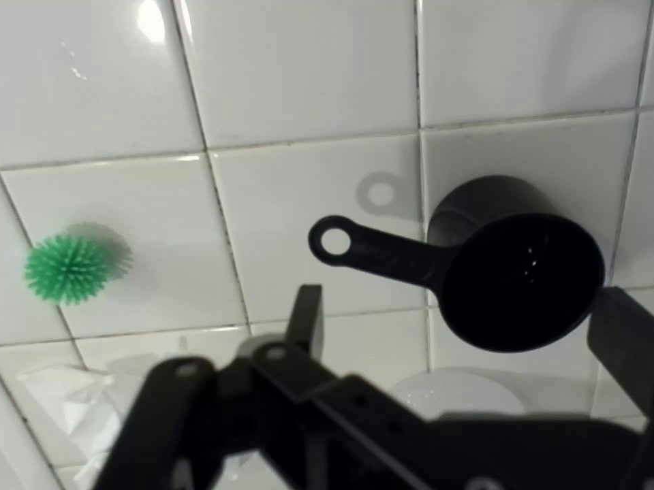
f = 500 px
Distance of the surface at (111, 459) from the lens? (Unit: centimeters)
8.7 centimeters.
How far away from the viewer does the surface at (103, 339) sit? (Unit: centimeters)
32.1 centimeters.
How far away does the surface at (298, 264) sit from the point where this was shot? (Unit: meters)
0.292 meters.
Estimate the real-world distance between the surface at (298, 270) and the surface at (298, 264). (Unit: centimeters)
0.4 centimeters.
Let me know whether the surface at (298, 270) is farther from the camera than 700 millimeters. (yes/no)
No.
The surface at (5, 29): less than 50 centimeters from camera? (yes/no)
Yes.
